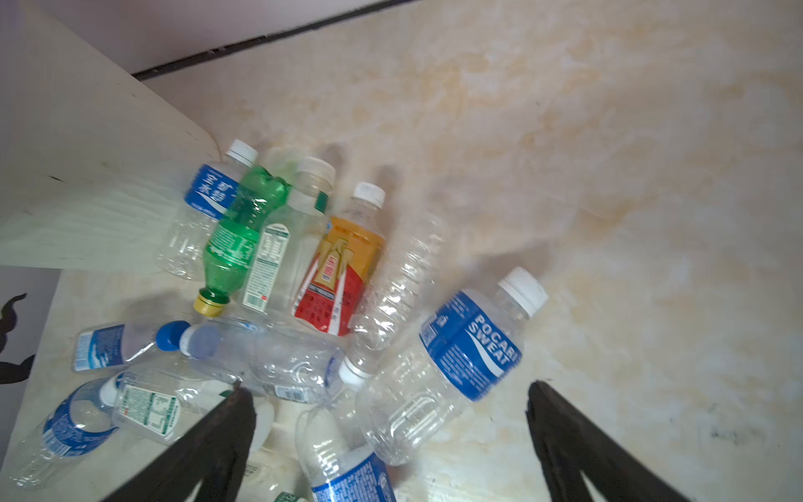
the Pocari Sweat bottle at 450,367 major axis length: 0.171 m
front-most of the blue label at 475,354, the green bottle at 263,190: The blue label
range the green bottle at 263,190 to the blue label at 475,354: 0.251 m
